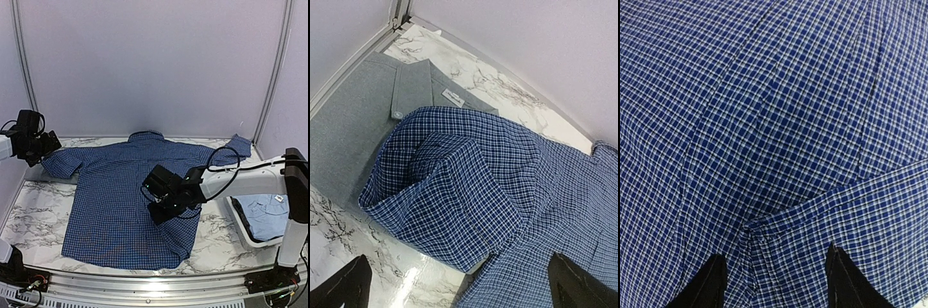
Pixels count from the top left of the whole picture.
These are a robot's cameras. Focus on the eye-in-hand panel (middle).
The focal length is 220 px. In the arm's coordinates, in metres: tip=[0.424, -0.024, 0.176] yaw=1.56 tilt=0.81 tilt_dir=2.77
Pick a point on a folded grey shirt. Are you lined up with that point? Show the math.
Folded grey shirt: at (345, 128)
Spot straight below the gripper: (417, 247)
Error right in the picture ≈ -0.088 m
Error up in the picture ≈ 0.124 m
Picture right, in the arm's axes = (cos(yaw), sin(yaw)) = (cos(1.56), sin(1.56)) = (0.011, 1.000)
Picture up, in the arm's axes = (-sin(yaw), cos(yaw)) = (-1.000, 0.011)
Move = error right × picture right + error up × picture up = -0.088 × (0.011, 1.000) + 0.124 × (-1.000, 0.011) = (-0.125, -0.087) m
Goal = tip + move = (0.424, -0.024) + (-0.125, -0.087) = (0.299, -0.111) m
Distance to move = √((-0.125)² + (-0.087)²) = 0.152 m
Lined up (within 0.02 m)? 0.152 ≥ 0.02, so no
